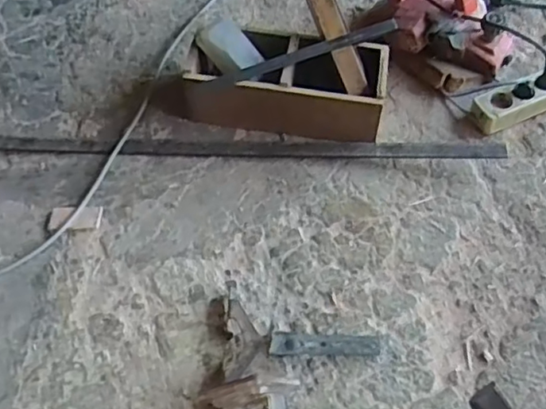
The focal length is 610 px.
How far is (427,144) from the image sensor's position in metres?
0.954

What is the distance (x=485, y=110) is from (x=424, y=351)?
1.332 feet

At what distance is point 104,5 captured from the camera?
114.7 centimetres

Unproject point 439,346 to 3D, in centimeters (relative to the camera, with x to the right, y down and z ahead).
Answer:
(21.6, 18.5, 77.8)

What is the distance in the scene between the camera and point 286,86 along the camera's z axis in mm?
898

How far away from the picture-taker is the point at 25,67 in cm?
107.5

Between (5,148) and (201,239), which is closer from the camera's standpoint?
(201,239)

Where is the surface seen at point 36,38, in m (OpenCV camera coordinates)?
(-0.405, -0.289, 1.114)

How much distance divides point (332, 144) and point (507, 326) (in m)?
0.368

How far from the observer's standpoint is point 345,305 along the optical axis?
0.807m

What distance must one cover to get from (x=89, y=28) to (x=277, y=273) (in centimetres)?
58.8

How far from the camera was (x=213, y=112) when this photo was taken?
3.154ft

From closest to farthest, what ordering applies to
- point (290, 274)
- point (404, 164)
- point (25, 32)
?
point (290, 274) → point (404, 164) → point (25, 32)

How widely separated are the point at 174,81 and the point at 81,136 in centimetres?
16.6

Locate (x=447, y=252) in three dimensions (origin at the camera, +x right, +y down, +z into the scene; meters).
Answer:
(0.249, 0.068, 0.851)

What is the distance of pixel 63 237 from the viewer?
870 mm

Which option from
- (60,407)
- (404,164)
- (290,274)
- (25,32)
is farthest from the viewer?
(25,32)

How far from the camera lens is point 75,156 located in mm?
956

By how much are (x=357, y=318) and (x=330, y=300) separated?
0.142 feet

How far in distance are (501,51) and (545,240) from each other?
341 millimetres

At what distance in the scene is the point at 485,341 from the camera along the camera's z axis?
2.552 ft

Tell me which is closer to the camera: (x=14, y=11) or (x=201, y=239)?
(x=201, y=239)

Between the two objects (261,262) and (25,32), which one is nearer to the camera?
(261,262)
